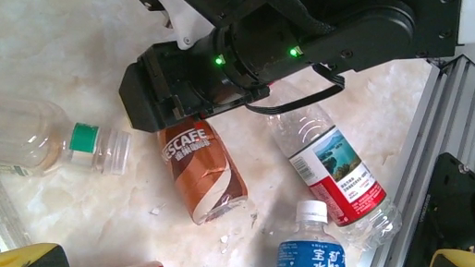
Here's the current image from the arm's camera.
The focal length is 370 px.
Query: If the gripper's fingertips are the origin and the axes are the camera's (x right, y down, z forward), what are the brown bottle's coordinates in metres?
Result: (-0.039, -0.001, 0.220)
